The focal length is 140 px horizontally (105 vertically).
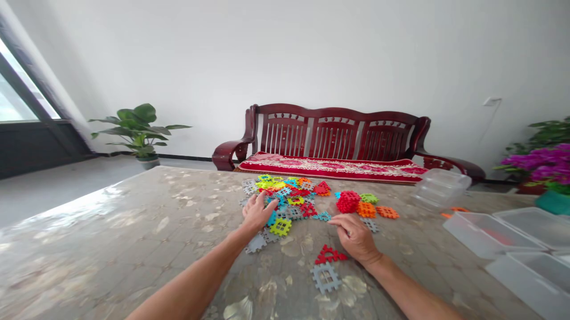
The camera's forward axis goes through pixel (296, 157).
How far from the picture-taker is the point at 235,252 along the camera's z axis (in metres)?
0.268

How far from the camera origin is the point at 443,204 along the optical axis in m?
0.513

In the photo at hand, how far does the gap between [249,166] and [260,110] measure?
757 mm

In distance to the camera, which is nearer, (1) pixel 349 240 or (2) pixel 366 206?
(1) pixel 349 240

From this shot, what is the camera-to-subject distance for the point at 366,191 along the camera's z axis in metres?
0.620

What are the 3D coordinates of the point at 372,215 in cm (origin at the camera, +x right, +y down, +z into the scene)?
(25.0, 25.0, 45.9)

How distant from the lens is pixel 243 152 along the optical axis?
1.240 metres

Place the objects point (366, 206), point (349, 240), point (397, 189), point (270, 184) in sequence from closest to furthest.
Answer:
1. point (349, 240)
2. point (366, 206)
3. point (270, 184)
4. point (397, 189)

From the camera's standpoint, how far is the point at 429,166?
1.216 metres

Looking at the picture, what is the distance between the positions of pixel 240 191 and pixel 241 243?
290 mm

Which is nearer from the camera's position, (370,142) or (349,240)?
(349,240)

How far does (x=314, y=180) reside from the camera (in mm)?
667

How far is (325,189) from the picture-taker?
584 millimetres

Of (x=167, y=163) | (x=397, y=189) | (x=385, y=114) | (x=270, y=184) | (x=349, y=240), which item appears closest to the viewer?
(x=349, y=240)

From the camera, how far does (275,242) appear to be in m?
0.349

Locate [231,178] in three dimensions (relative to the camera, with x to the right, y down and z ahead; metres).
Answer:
(-0.293, 0.121, 0.640)

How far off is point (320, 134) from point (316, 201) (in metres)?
1.039

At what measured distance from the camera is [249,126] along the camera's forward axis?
1353 mm

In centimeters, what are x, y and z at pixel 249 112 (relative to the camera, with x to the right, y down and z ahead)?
(-42.5, -55.8, 129.6)

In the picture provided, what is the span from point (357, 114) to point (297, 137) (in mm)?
634

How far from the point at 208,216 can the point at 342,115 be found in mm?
1401

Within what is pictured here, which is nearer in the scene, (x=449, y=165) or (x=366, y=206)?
(x=366, y=206)

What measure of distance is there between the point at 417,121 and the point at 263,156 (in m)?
1.538
